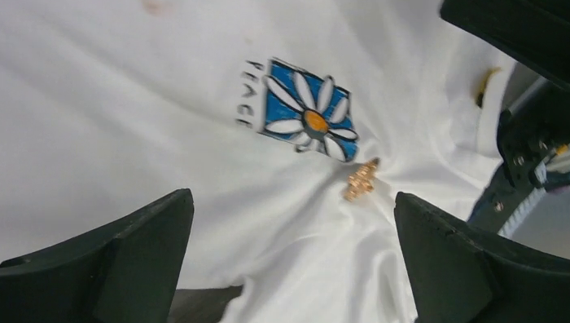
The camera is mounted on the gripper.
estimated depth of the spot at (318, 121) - 9.3 in.
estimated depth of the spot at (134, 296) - 3.9 in.
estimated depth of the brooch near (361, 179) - 10.6 in.
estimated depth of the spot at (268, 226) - 9.9 in.
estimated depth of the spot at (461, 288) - 3.5 in.
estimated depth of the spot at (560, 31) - 6.3 in.
